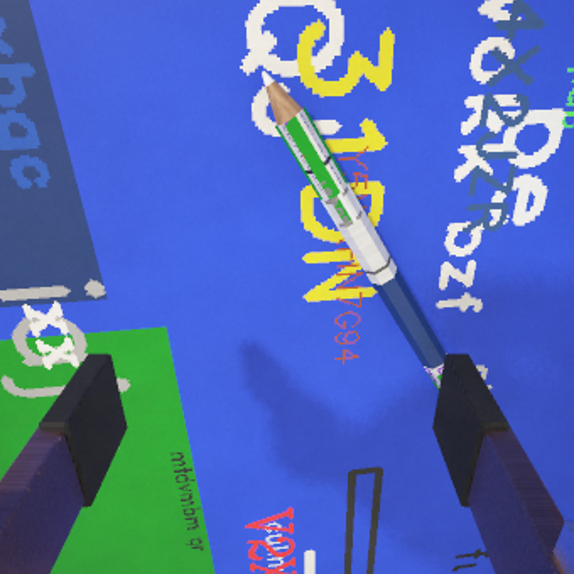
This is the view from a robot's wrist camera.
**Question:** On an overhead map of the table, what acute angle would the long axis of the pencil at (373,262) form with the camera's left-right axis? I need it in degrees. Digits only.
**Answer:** 57

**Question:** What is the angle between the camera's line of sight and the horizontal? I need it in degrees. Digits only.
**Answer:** 62

